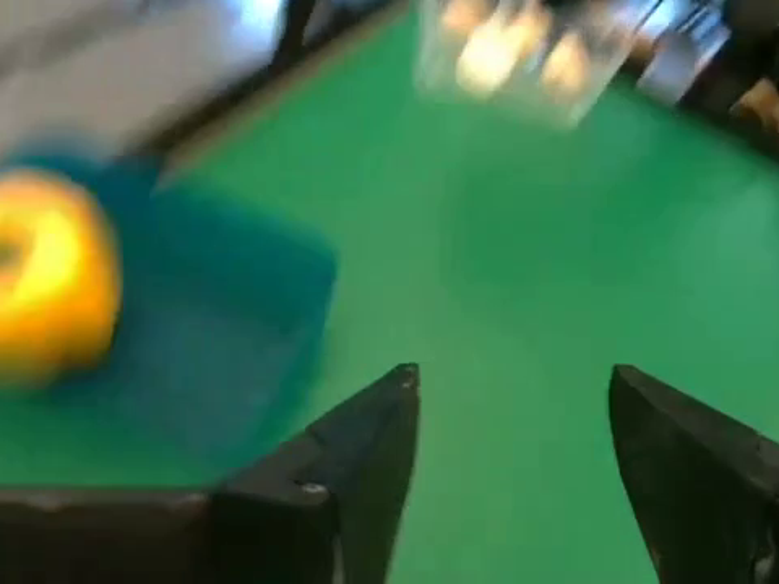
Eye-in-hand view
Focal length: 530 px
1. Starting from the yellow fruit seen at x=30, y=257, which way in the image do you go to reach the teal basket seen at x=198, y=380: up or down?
Down
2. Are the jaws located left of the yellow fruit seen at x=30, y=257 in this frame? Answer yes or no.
No
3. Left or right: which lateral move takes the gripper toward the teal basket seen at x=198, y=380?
Left
